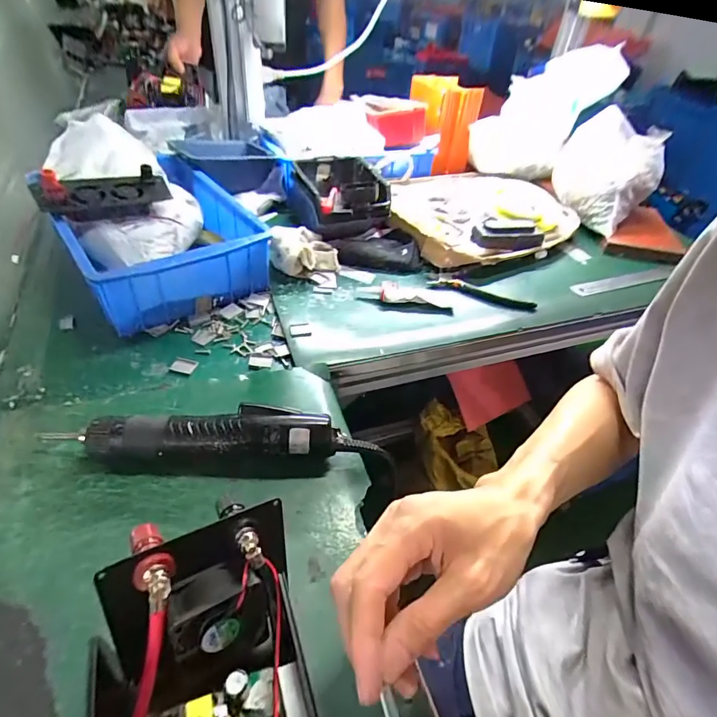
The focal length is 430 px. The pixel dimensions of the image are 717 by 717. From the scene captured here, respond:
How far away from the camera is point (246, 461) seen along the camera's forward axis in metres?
0.355

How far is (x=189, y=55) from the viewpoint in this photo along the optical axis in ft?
2.921

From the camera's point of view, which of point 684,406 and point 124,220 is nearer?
point 684,406

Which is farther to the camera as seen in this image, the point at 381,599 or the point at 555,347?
the point at 555,347

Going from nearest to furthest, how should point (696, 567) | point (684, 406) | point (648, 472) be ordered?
point (696, 567) < point (684, 406) < point (648, 472)

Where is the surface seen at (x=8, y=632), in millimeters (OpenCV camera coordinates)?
(-214, 168, 263)

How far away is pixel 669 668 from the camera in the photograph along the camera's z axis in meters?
0.256

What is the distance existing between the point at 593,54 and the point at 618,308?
0.440 m

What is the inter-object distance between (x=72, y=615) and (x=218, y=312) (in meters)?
0.321

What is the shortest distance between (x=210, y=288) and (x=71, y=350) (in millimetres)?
153

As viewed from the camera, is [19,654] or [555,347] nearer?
[19,654]

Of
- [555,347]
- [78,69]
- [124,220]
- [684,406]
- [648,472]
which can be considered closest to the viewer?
[684,406]

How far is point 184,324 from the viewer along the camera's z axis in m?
0.488

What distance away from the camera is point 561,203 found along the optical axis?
71.5cm

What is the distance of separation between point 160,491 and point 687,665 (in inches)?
14.47

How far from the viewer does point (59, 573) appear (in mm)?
291

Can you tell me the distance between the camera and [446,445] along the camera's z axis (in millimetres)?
1170

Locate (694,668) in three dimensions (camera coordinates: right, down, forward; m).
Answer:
(0.191, 0.176, 0.244)

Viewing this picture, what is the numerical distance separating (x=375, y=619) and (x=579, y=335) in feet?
1.670

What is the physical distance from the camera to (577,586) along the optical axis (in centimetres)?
39.0

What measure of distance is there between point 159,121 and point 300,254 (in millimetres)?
356

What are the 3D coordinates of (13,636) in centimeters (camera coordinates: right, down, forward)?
(-21.0, 17.0, 26.2)

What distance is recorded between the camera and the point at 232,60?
624mm
